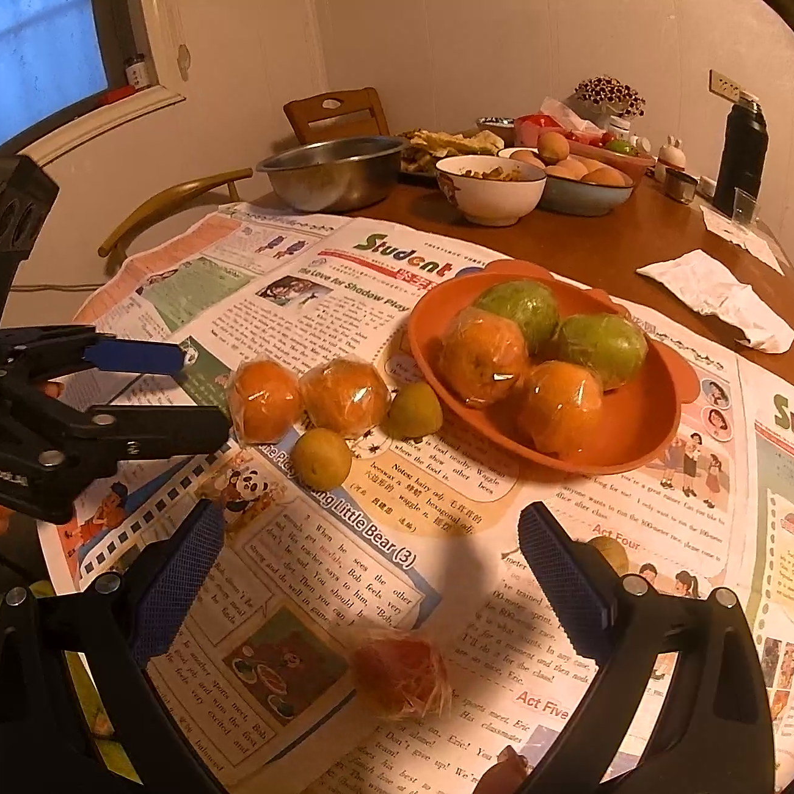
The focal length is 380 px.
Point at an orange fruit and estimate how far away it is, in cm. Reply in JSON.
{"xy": [264, 398], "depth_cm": 16.5}
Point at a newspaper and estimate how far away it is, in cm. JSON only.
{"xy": [413, 541], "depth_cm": 14.6}
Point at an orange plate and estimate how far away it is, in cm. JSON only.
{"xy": [641, 415], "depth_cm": 15.9}
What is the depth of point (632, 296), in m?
0.244
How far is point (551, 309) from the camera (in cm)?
18.3
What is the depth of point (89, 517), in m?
0.165
